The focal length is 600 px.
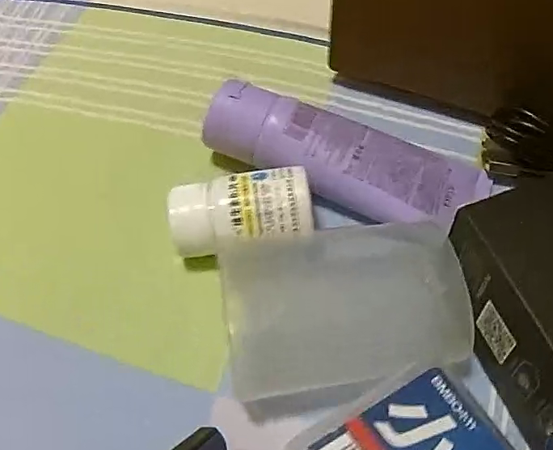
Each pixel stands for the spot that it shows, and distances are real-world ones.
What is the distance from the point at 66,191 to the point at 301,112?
0.298 feet

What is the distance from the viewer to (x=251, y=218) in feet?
0.590

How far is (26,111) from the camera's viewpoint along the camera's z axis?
0.242 meters

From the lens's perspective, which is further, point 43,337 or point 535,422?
point 43,337

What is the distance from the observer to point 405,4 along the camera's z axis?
7.83 inches

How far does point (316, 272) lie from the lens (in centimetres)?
17.1

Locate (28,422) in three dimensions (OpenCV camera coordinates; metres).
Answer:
(-0.079, 0.057, 0.170)

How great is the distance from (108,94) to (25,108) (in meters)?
0.038

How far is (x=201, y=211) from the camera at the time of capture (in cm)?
18.2

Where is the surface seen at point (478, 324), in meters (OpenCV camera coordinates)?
(0.057, 0.028, 0.165)

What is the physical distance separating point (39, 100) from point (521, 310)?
0.683 feet

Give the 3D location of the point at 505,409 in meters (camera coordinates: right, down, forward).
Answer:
(0.067, 0.054, 0.164)

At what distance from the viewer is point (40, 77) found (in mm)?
254

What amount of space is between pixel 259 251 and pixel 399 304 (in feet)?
0.140

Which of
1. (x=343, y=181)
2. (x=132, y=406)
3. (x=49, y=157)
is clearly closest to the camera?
(x=132, y=406)

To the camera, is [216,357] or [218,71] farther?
[218,71]

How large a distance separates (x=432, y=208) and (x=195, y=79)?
0.374 feet

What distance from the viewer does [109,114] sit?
238 millimetres

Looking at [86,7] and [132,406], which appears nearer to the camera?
[132,406]

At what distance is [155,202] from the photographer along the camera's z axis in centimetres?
21.3

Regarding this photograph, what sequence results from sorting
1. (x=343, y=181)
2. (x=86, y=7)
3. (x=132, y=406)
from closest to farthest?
(x=132, y=406) → (x=343, y=181) → (x=86, y=7)

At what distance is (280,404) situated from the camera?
0.560 ft
